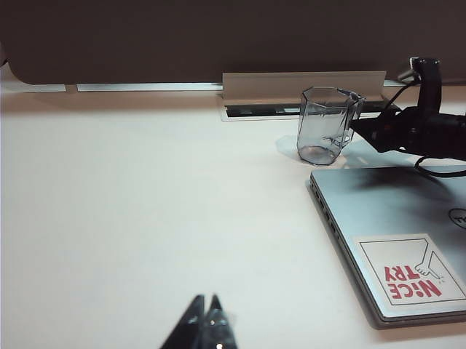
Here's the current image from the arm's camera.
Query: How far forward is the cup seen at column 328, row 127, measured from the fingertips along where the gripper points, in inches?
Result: 15.1 inches
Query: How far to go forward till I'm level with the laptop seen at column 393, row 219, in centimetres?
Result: 25.7 centimetres
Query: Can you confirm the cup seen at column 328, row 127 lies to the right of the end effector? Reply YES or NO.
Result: YES
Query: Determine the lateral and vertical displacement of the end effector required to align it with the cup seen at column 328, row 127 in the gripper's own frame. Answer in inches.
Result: Right by 5.2 inches / down by 3.5 inches
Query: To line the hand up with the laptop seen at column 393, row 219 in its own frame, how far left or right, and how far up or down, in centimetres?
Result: Right by 19.0 centimetres / down by 15.8 centimetres
